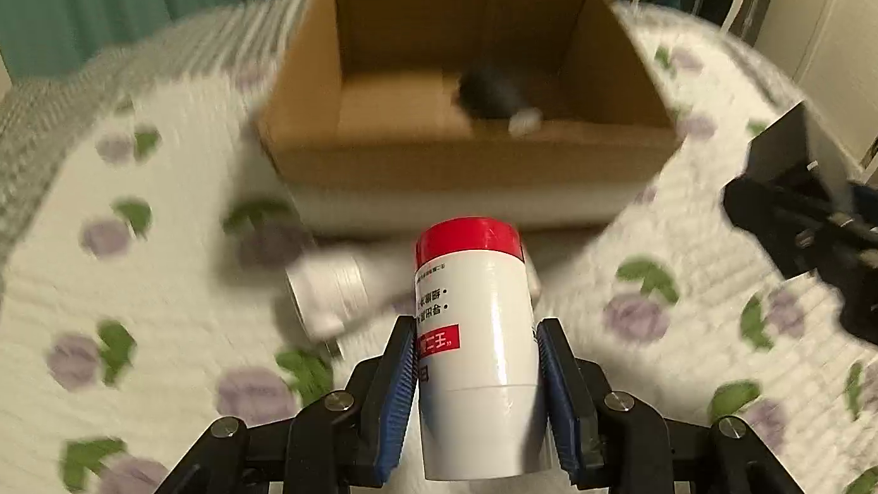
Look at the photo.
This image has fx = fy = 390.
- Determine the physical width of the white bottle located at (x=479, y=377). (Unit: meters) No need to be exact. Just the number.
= 0.03
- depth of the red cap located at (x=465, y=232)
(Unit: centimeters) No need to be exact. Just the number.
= 12
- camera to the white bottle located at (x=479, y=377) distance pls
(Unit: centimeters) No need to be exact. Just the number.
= 9
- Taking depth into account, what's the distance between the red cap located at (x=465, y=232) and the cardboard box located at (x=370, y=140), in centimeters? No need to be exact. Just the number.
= 8
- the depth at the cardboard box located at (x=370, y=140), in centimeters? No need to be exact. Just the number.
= 17
